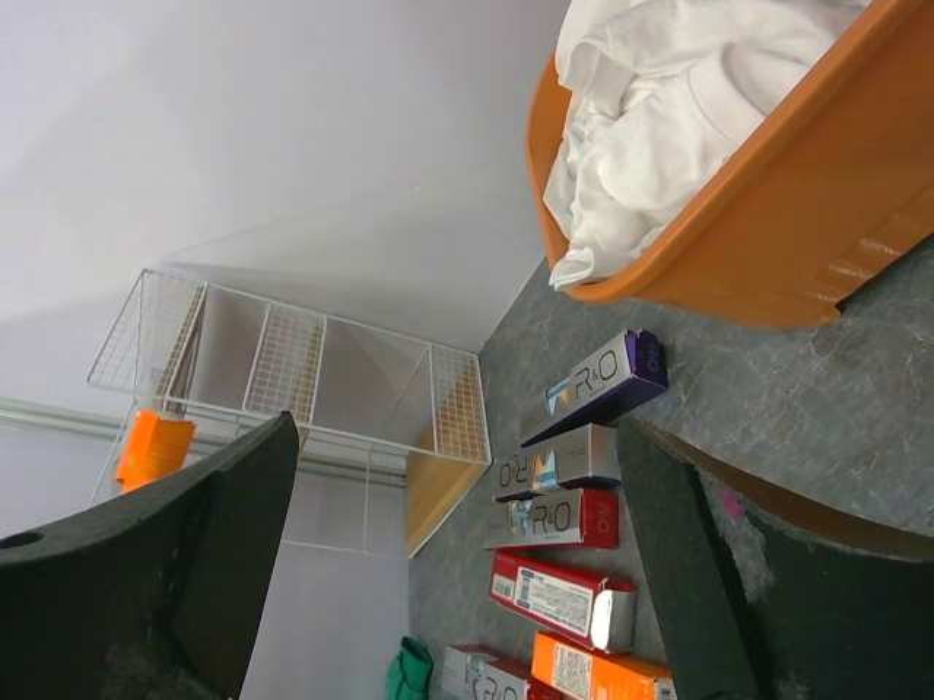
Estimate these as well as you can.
closer to viewer the orange toothpaste carton at (585, 674) vs the green cloth at (410, 670): the orange toothpaste carton
true width of the red carton at (588, 605): 0.053 m
depth of the red carton at (588, 605): 0.460 m
